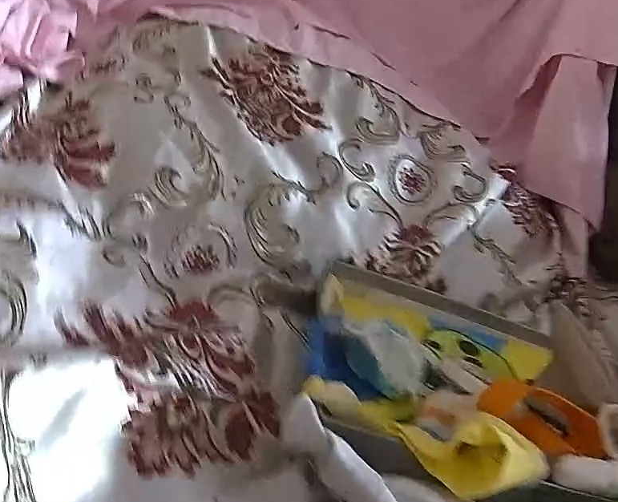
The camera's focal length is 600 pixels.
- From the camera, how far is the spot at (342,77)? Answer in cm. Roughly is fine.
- 77 cm
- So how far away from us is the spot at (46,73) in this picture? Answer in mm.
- 633 mm
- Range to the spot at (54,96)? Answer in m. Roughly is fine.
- 0.62 m
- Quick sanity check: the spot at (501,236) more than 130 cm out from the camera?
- no
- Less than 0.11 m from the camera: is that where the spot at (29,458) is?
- no
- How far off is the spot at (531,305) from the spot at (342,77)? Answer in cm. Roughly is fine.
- 37 cm
